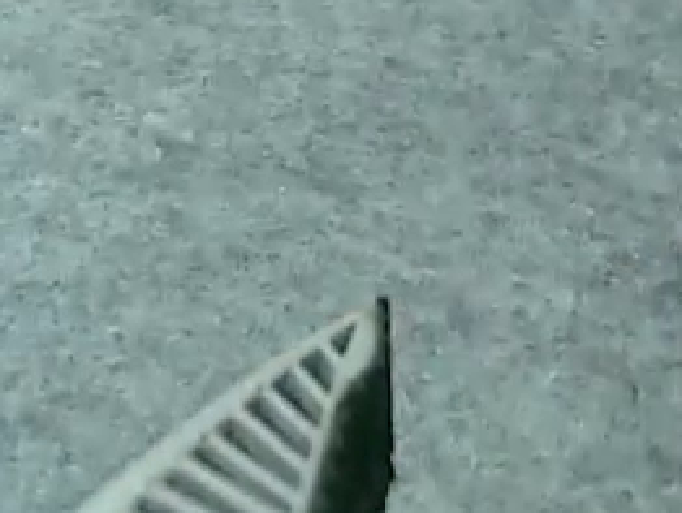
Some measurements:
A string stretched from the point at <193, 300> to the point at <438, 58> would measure 11.7 centimetres.
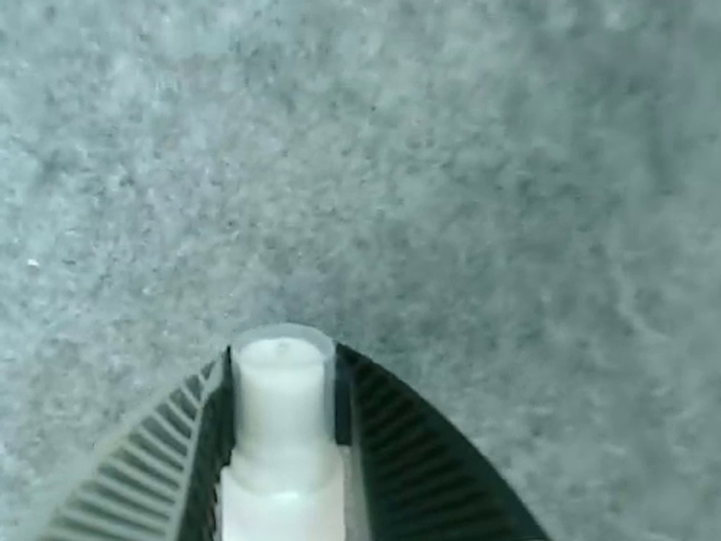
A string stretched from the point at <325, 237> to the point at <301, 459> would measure 4.7 centimetres.
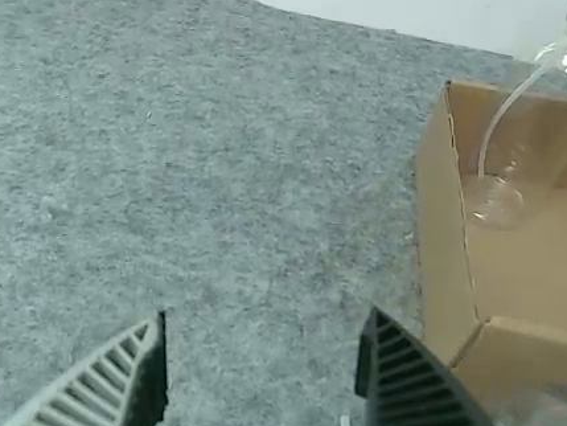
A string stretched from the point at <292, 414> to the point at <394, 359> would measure 16.9 centimetres.
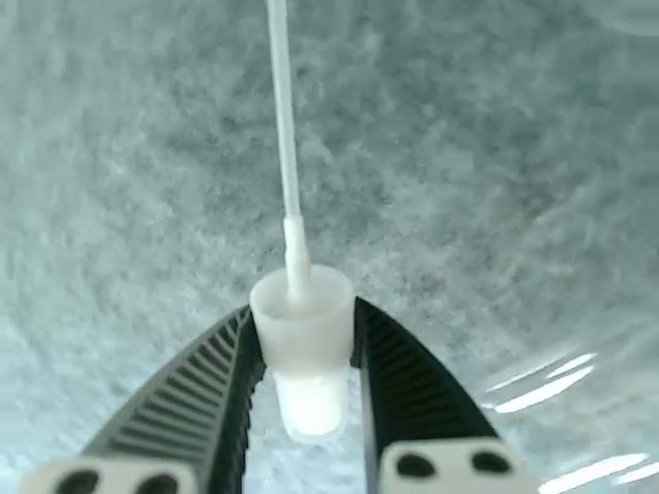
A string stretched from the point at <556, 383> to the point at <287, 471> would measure 13.7 centimetres.
